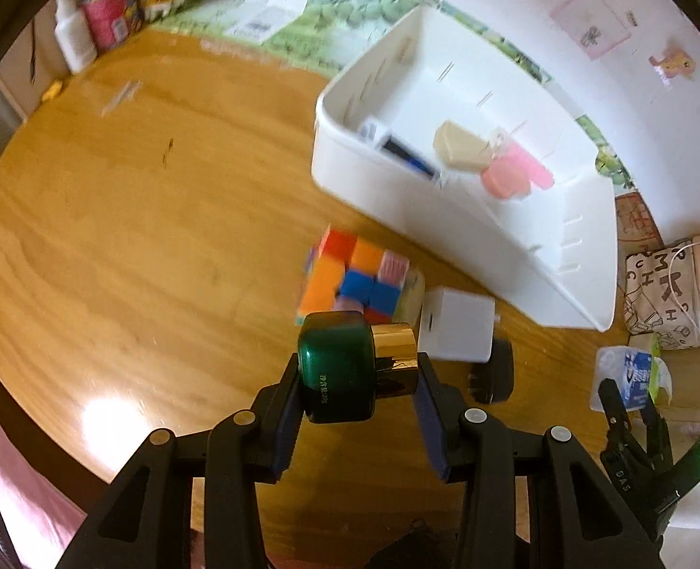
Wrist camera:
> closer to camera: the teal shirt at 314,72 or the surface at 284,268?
I can't find the teal shirt in this picture.
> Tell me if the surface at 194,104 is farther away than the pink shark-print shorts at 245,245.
This photo doesn't show any pink shark-print shorts.
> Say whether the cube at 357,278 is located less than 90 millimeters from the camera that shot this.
No.
